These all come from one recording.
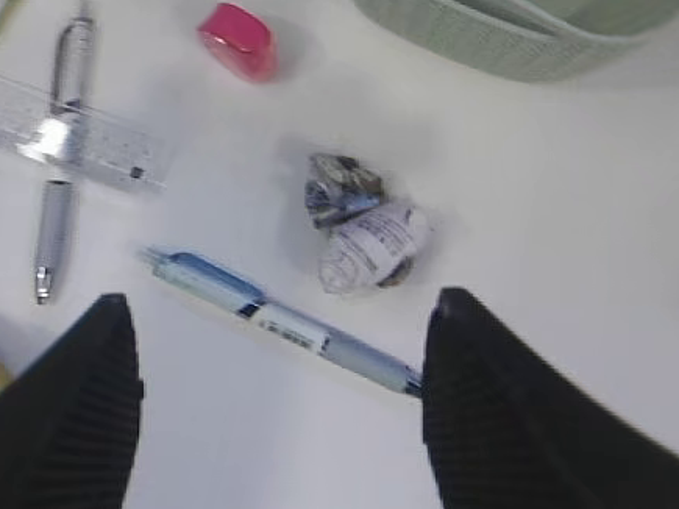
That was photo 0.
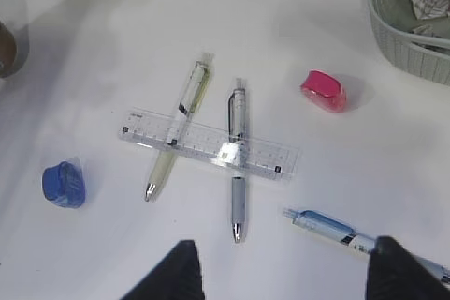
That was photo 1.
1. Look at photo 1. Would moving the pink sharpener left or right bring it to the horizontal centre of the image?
Left.
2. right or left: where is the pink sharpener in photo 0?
Left.
